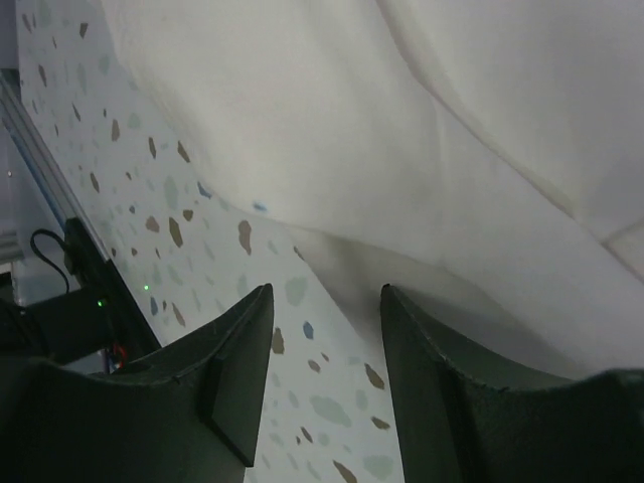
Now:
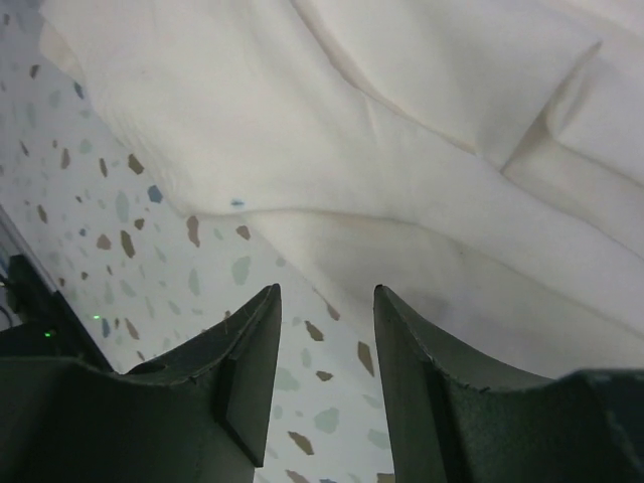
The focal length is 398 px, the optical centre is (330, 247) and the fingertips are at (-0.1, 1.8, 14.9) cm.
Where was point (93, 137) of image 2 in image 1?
[141, 113]
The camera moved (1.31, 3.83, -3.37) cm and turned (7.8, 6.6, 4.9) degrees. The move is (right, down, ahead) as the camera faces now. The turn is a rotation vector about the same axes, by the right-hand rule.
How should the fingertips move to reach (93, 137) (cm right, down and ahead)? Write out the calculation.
In image 1: (141, 113)
Lens distortion: small
Corrected for the turn = (141, 113) rotated by (-7.8, -6.6, -4.9) degrees = (80, 183)
Parallax in y = 183 - 137 = 46 px
Pixels from centre = 183 - 247 = -64 px
Depth = (focal length * move down - pixels from centre * move ahead) / parallax = (398 * 3.83 - (-64) * (-3.37)) / 46 = (1524.34 - 215.68) / 46 = 1308.66 / 46 = 28.4 cm
Right of the camera: about -17.2 cm
Down from the camera: about -8.0 cm
Offset = (right, down, depth) - fingertips = (-17.2, -8.0, 28.4) - (-0.1, 1.8, 14.9) = (-17.1, -9.8, 13.5) cm
Would the fingertips close on that exact spot? no
